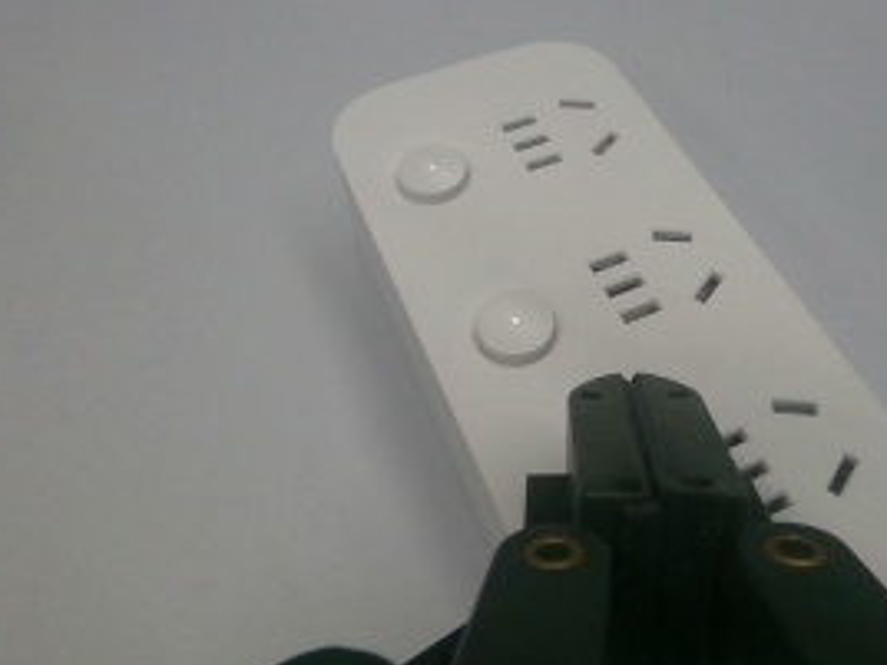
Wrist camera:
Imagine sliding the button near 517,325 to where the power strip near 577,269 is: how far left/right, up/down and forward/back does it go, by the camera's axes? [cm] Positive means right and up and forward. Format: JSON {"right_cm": 1.1, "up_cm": 1.1, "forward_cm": 0.8}
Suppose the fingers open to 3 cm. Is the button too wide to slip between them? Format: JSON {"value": false}
